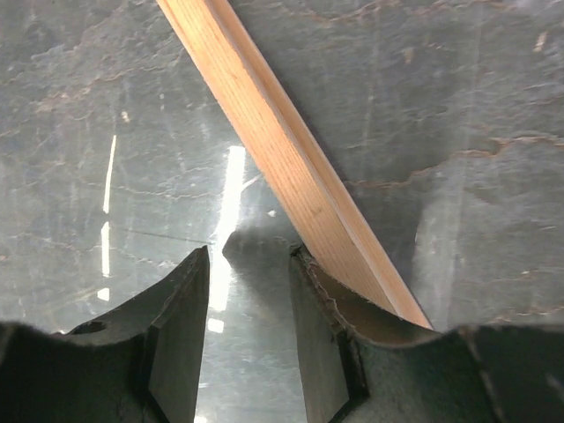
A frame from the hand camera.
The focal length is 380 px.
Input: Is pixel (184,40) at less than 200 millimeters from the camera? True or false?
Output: true
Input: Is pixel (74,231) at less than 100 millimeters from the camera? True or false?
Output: false
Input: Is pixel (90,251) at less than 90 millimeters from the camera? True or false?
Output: false
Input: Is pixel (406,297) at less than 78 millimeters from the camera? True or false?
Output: false
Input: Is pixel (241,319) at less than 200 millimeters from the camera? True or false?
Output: true
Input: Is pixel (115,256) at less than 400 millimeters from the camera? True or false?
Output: true
